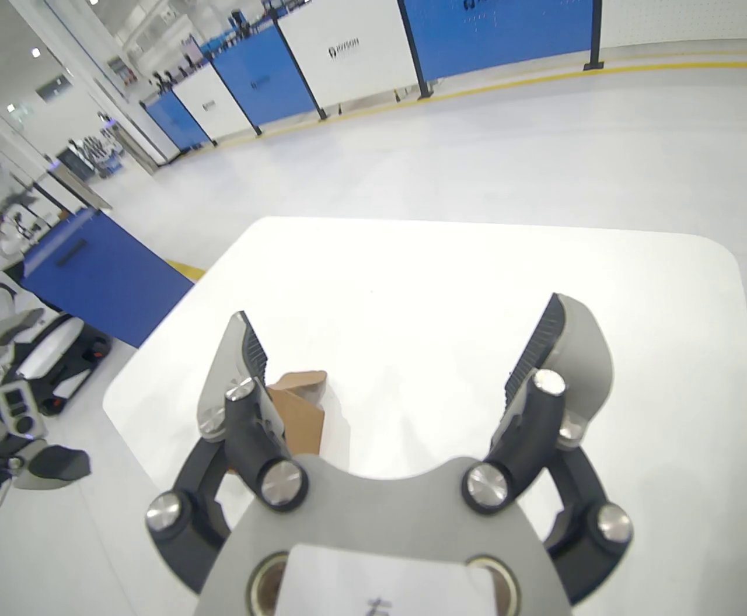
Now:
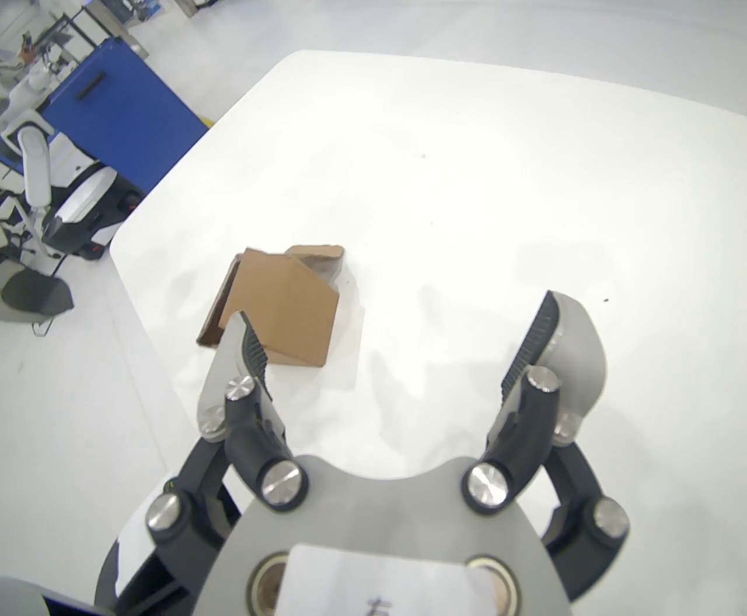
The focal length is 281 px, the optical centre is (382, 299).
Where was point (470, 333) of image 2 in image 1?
[427, 420]
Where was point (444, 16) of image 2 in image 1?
[367, 162]
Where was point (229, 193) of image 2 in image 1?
[219, 339]
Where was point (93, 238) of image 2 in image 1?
[55, 391]
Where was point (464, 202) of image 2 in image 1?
[403, 322]
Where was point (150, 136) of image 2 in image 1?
[126, 288]
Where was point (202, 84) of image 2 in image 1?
[168, 232]
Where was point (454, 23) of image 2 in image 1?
[376, 166]
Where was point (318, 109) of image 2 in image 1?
[285, 264]
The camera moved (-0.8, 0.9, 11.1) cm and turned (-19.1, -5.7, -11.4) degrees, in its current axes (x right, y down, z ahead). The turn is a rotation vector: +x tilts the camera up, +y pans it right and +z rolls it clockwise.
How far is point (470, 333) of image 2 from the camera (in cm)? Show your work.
In image 1: (427, 420)
Lens distortion: small
Corrected for the turn = (427, 420) rotated by (19.1, 5.7, 11.4) degrees = (437, 330)
Shift in x = 437 - 470 = -33 px
Pixels from centre = 437 - 382 = 55 px
Depth = (focal length · move right - pixels from centre · move ahead) / shift = (281 · (-0.8) - 55 · 11.1) / (-33) = (-224.8 - 610.5) / (-33) = -835.3 / (-33) = 25.3 cm
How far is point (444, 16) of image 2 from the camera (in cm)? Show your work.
In image 1: (367, 162)
Lens distortion: too large to triangulate
Estimated depth ≈ 176.6 cm
